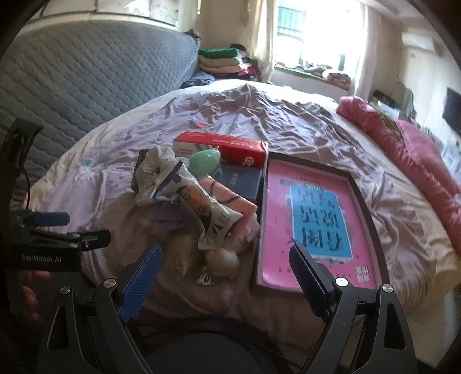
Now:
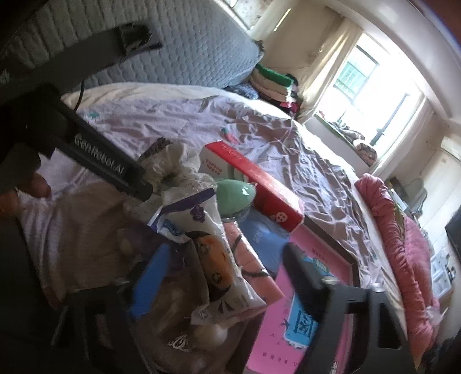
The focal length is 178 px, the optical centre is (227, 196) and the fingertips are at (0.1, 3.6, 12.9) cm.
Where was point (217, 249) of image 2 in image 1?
[195, 192]
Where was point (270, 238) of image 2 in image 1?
[244, 178]
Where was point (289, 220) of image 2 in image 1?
[256, 160]
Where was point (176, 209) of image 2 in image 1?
[165, 184]
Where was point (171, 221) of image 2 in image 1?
[165, 192]
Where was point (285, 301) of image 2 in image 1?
[286, 223]
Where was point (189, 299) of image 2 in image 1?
[195, 236]
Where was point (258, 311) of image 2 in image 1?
[245, 225]
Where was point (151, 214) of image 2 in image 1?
[151, 194]
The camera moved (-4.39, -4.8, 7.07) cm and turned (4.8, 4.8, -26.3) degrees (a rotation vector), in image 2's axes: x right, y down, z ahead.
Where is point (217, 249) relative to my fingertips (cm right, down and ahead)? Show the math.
In image 1: (195, 192)
Lens distortion: small
Without the rotation = (195, 192) rotated by (-4.8, -4.8, 26.3) degrees = (182, 189)
Parallax in y = 189 − 249 = -60 px
Pixels from centre = 189 − 196 = -7 px
Depth = (focal length × move down − pixels from centre × move ahead) / parallax = (178 × (-4.8) − (-7) × 7.07) / (-60) = (-854.4 − (-49.49)) / (-60) = -804.91 / (-60) = 13.4 cm
Right of the camera = (x − centre x) × depth / focal length = (217 − 227) × 13.4 / 178 = -0.8 cm
Down from the camera = (y − centre y) × depth / focal length = (249 − 196) × 13.4 / 178 = 4.0 cm
From the fingertips = (right, down, depth) − fingertips = (-0.8, 4.0, 13.4) − (0.1, 3.6, 12.9) = (-0.9, 0.4, 0.5) cm
Between the fingers? yes
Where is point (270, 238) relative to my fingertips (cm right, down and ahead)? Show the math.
In image 1: (244, 178)
Lens distortion: small
Without the rotation = (244, 178) rotated by (-4.8, -4.8, 26.3) degrees = (232, 198)
Parallax in y = 198 − 238 = -40 px
Pixels from centre = 198 − 196 = 2 px
Depth = (focal length × move down − pixels from centre × move ahead) / parallax = (178 × (-4.8) − 2 × 7.07) / (-40) = (-854.4 − 14.14) / (-40) = -868.54 / (-40) = 21.7 cm
Right of the camera ≈ 5.5 cm
Down from the camera ≈ 5.3 cm
From the fingertips = (right, down, depth) − fingertips = (5.5, 5.3, 21.7) − (0.1, 3.6, 12.9) = (5.4, 1.7, 8.8) cm
Between the fingers? no
